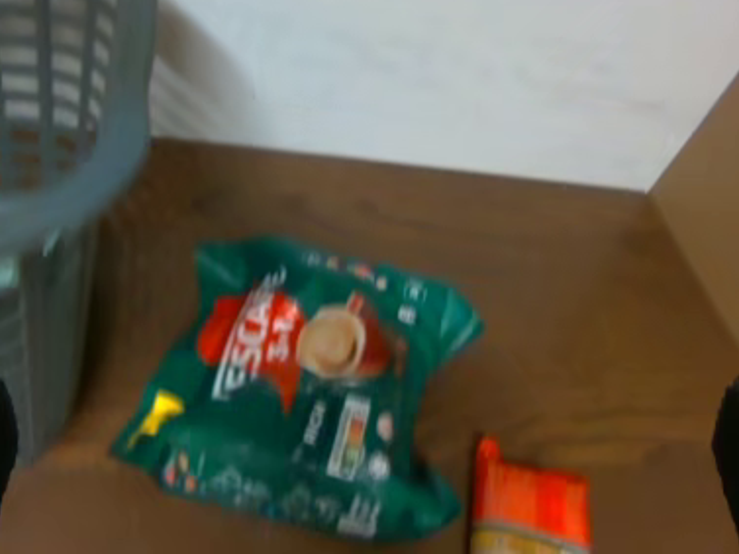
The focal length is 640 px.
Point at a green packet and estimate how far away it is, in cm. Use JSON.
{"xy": [267, 433], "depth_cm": 39.0}
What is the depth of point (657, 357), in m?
0.621
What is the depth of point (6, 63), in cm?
43.2
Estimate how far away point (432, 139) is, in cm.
71.9
